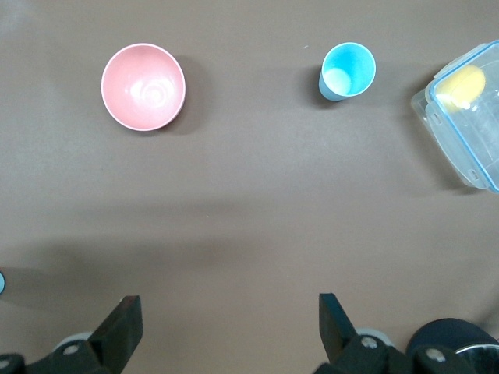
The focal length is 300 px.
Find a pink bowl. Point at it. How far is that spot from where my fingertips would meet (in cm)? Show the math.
Where the fingertips would meet: pixel (231, 298), depth ≈ 16.4 cm
Pink bowl: pixel (144, 85), depth ≈ 50.6 cm
Forward = object depth − fingertip depth = 50.6 − 16.4 = 34.2 cm
Right of the fingertips ≈ -16.9 cm
Down from the fingertips ≈ -23.3 cm
Straight-line distance = √(forward² + right² + down²) = √(34.2² + (-16.9)² + (-23.3)²) = 44.7 cm
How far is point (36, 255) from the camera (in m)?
0.555
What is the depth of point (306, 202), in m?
0.528
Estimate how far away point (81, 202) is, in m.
0.544
